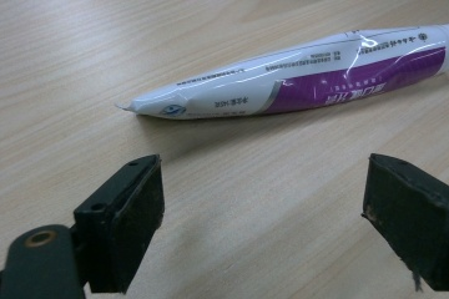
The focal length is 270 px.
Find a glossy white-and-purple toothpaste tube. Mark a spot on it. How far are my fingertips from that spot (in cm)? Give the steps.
Where the fingertips would meet: at (266, 167), depth ~ 11.4 cm
Glossy white-and-purple toothpaste tube: at (303, 77), depth ~ 14.2 cm
Forward = object depth - fingertip depth = 14.2 - 11.4 = 2.8 cm
Right of the fingertips ~ 2.2 cm
Down from the fingertips ~ -4.5 cm
Total distance = sqrt(forward**2 + right**2 + down**2) = sqrt(2.8**2 + 2.2**2 + (-4.5)**2) = 5.7 cm
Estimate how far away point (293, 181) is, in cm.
13.5
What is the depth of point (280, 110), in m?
0.149
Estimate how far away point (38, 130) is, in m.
0.150
